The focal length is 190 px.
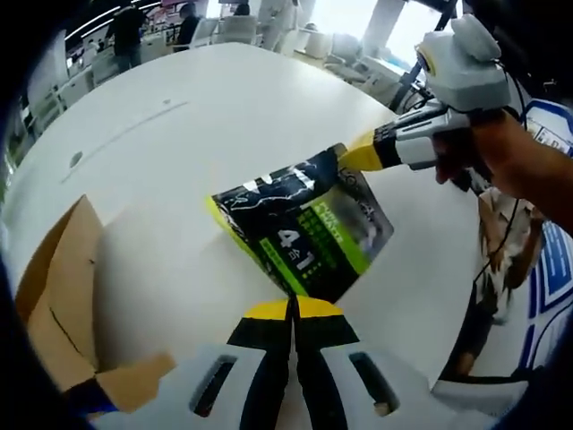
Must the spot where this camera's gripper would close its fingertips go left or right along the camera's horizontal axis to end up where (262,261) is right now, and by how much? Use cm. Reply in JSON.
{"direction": "left", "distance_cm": 2.0}

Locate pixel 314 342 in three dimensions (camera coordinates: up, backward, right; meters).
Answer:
(-0.051, -0.062, 0.008)

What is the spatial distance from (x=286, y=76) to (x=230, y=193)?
0.406 metres

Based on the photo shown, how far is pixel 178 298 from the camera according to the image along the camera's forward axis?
12.1cm

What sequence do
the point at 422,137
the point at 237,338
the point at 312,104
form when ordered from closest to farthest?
the point at 237,338 < the point at 422,137 < the point at 312,104

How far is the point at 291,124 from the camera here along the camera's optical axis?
264 millimetres

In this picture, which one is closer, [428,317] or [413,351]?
[413,351]

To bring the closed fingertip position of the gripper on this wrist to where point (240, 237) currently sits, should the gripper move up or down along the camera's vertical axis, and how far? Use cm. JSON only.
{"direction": "up", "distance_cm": 3.3}

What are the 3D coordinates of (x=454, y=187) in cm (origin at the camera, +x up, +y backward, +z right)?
(5.8, -30.8, 36.1)

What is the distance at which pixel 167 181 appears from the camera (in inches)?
6.75

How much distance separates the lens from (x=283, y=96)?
0.312 metres

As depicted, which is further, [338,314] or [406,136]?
[406,136]

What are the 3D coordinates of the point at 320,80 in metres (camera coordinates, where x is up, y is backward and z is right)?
(0.360, -0.416, 0.073)

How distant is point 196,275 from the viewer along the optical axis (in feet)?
0.444

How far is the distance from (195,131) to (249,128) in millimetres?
77

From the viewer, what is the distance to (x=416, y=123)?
13.0 cm

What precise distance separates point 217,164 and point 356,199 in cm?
15.5

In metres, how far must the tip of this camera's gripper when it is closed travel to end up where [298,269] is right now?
0.016

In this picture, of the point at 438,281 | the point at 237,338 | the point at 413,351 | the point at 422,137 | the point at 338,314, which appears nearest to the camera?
the point at 237,338

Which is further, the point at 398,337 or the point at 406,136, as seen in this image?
the point at 398,337

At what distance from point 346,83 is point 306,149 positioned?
0.392 m

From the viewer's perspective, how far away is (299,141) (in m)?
0.245

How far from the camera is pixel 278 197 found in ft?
0.498

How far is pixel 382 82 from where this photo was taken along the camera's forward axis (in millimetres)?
1689

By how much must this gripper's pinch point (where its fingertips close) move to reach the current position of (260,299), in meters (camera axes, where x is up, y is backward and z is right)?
(-0.018, -0.014, -0.024)

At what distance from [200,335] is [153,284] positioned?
0.194 ft

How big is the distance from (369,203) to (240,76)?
1.305ft
